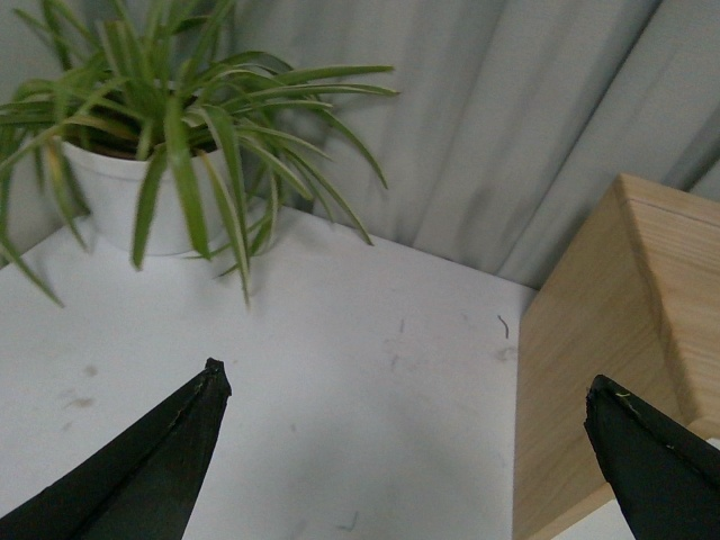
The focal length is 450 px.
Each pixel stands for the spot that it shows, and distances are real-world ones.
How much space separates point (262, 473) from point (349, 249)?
11.87 inches

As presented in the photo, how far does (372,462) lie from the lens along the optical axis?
0.377 meters

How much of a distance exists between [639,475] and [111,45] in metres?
0.431

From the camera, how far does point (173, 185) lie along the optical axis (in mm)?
418

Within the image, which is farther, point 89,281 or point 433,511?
point 89,281

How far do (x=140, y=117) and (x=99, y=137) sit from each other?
0.042 m

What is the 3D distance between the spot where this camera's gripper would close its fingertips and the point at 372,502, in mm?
296

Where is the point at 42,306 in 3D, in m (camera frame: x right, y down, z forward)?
(-0.301, 0.028, 0.420)

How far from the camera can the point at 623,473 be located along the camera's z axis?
0.285 ft

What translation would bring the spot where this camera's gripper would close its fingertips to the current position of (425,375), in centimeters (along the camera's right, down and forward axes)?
(5.8, 7.9, 35.5)

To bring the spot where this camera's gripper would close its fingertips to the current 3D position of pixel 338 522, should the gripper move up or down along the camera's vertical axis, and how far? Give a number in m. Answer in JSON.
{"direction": "down", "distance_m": 0.164}

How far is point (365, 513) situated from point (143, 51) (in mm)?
432

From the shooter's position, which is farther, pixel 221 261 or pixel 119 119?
pixel 221 261

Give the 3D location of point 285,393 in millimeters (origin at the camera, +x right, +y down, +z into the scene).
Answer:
(-68, 106, 409)

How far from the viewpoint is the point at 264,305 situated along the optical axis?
478mm

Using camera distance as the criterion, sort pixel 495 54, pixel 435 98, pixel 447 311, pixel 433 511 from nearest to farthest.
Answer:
pixel 433 511 → pixel 495 54 → pixel 435 98 → pixel 447 311

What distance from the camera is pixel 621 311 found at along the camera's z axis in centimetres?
30.8

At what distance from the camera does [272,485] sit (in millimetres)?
347

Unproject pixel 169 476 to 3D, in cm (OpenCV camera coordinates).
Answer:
(-3.3, 3.4, 7.7)

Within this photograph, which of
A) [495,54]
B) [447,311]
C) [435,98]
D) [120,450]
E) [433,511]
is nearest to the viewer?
[120,450]

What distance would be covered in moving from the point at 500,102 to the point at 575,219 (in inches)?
6.04

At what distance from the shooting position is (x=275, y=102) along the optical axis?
0.471 m

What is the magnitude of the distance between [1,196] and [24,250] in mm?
79

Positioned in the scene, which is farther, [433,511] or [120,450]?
[433,511]

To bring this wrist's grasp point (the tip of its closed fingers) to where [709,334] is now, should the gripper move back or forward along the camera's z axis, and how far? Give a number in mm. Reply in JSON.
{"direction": "forward", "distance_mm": 147}

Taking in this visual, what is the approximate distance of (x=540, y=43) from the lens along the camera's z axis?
15.66 inches

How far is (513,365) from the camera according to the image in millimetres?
490
